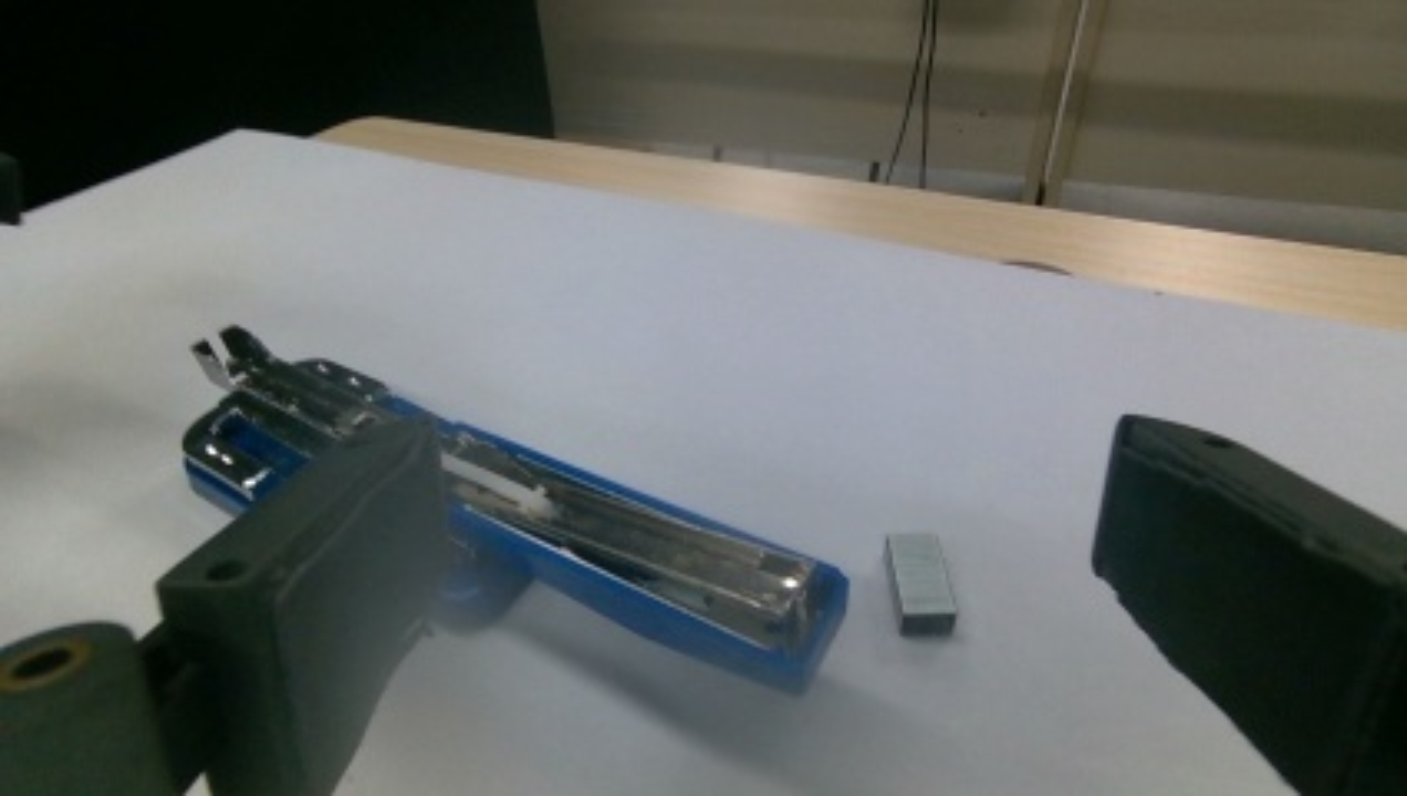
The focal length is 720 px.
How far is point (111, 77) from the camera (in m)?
0.70
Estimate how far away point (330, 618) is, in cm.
6.4
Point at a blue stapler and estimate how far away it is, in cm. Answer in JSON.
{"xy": [715, 592], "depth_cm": 13.9}
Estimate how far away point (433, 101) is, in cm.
104.2
